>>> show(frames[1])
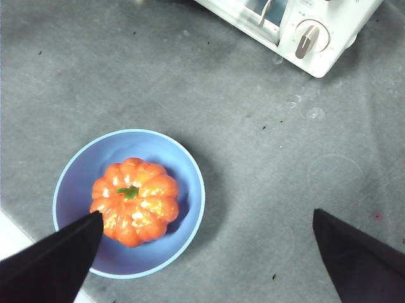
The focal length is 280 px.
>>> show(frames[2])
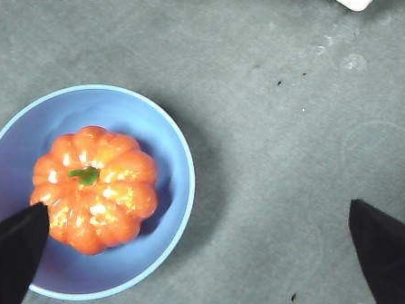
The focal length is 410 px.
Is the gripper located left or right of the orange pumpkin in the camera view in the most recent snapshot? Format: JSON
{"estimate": "right"}
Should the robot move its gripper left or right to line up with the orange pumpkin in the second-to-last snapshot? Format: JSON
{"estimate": "left"}
